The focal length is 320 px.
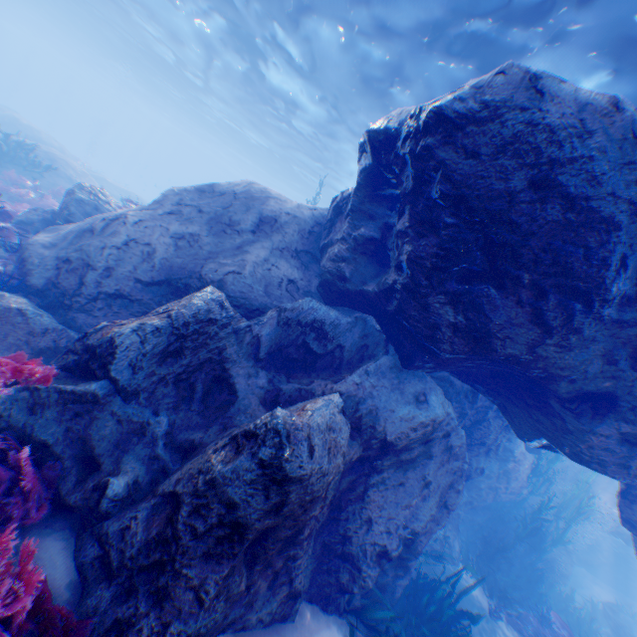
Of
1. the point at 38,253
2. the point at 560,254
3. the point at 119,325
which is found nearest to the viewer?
the point at 560,254

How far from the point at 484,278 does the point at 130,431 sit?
4846 millimetres

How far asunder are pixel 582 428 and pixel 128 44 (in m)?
39.2

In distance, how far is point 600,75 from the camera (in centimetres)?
755

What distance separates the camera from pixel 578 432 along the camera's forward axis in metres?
4.82

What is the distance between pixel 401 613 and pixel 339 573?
2542 mm

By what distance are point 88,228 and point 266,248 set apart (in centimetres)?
390

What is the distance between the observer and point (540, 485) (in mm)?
14039

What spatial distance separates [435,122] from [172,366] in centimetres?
442

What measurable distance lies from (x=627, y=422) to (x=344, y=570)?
4.67m

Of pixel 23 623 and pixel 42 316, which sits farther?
pixel 42 316

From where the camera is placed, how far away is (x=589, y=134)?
133 inches

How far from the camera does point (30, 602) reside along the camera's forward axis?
2211 millimetres

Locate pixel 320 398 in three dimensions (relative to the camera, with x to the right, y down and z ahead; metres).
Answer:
(0.03, 1.03, 4.11)

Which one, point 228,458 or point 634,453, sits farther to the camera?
point 634,453

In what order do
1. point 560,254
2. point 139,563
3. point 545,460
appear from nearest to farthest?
point 139,563 < point 560,254 < point 545,460

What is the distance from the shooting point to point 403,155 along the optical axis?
4.37 meters

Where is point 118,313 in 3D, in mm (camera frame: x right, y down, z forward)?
(-3703, -102, 5910)

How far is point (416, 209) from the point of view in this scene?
4.55m

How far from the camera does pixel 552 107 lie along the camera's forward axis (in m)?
3.39

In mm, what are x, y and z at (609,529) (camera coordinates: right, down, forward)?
(11576, 8370, 12664)

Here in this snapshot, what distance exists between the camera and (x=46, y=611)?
8.08ft
